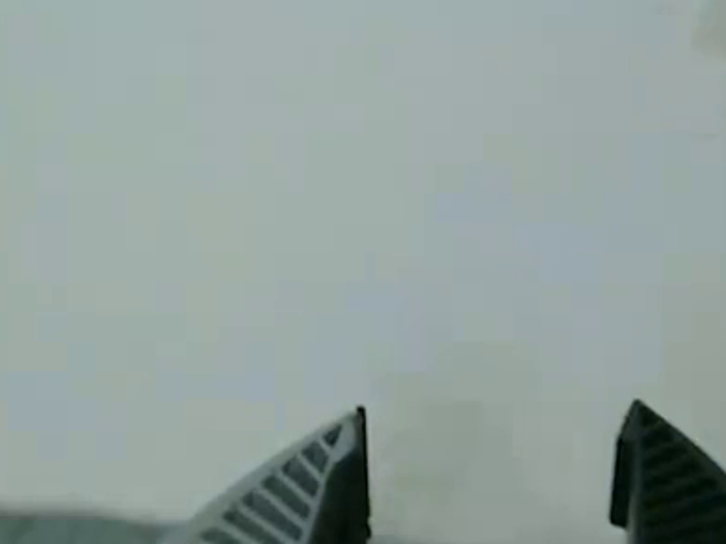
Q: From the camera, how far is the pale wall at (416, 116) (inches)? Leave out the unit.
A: 16
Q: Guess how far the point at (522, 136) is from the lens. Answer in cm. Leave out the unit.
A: 42
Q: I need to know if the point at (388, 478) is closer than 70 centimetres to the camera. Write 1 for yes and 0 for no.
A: 1
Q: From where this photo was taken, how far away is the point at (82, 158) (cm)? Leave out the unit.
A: 43
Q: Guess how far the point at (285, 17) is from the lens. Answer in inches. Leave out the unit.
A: 16
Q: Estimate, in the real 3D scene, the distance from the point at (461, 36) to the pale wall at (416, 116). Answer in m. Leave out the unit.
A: 0.04
